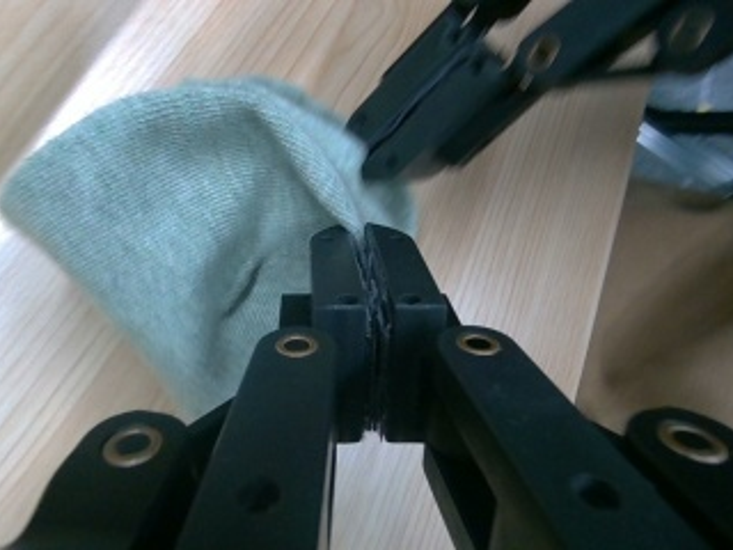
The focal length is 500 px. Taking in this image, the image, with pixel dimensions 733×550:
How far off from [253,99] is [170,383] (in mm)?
63

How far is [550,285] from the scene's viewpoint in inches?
6.74

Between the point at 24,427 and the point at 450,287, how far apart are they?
0.119 metres

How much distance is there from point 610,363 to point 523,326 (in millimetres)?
63

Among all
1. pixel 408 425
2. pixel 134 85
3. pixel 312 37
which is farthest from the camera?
pixel 312 37

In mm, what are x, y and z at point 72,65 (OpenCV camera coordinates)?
(-81, -58, 129)

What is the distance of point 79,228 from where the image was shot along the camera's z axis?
0.300 ft

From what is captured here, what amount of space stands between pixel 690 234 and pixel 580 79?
0.165m

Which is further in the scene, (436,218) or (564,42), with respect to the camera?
(436,218)

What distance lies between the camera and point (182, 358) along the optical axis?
105 mm

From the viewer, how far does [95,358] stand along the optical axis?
0.115 metres

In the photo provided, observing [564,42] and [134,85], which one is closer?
[564,42]

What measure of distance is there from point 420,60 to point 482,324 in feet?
0.275

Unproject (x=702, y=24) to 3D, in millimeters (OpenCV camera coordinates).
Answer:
(52, -39, 82)

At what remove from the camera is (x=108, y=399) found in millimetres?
113

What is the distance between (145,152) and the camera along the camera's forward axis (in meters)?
0.093

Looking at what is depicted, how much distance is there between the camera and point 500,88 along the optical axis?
0.098 metres

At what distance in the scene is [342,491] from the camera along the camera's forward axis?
12.9cm

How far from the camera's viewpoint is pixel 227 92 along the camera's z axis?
9.5cm

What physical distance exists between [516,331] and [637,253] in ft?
0.303

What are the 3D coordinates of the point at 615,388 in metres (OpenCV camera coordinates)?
(0.095, 0.044, 0.199)

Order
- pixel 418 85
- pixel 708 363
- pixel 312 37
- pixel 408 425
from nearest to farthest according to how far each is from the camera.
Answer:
pixel 408 425, pixel 418 85, pixel 312 37, pixel 708 363

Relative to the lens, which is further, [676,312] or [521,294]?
[676,312]
